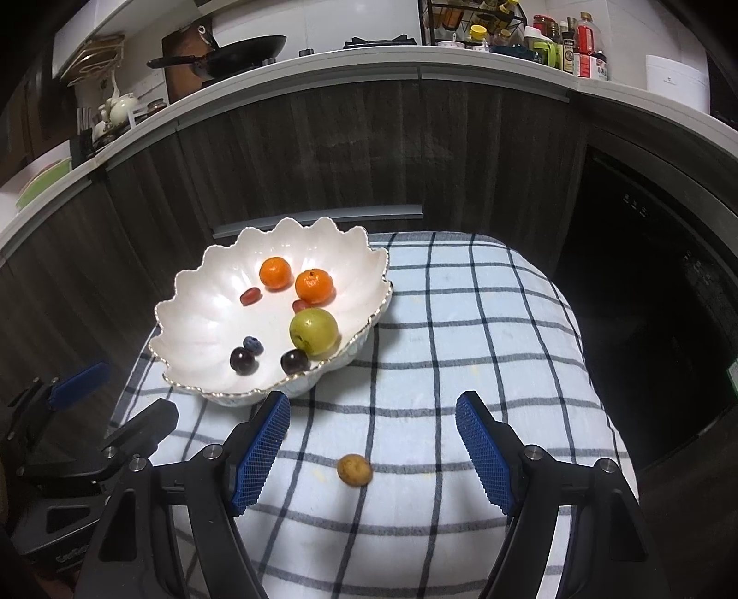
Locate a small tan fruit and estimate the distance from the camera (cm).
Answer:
(354, 469), 19.3 cm

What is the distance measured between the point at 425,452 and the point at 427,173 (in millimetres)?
581

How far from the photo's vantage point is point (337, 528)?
17.5cm

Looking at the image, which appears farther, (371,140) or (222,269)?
(371,140)

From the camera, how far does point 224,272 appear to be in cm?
36.6

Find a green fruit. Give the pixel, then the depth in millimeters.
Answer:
[313,333], 264 millimeters

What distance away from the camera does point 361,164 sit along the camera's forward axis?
1.893 ft

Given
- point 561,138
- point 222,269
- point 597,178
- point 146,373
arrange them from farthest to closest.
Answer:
point 561,138
point 597,178
point 222,269
point 146,373

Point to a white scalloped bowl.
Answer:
(198,318)

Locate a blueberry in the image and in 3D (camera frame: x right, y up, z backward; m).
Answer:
(251, 343), at (-0.130, -0.028, -0.287)

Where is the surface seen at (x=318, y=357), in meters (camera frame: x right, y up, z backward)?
(-0.055, -0.041, -0.282)

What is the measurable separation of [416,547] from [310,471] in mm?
108

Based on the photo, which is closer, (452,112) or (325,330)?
(325,330)

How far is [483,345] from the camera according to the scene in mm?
286

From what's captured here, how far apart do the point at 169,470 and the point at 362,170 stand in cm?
65.1

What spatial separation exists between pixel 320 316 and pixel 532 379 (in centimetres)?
21.8

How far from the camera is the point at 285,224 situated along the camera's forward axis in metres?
0.39

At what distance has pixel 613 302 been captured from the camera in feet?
1.49

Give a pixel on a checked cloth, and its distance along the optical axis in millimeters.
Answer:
[461,346], 290 millimeters

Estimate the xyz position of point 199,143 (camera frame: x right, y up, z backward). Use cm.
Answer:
(-42.7, 43.0, -51.0)

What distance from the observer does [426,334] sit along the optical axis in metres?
0.31

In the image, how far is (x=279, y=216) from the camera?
0.68 metres
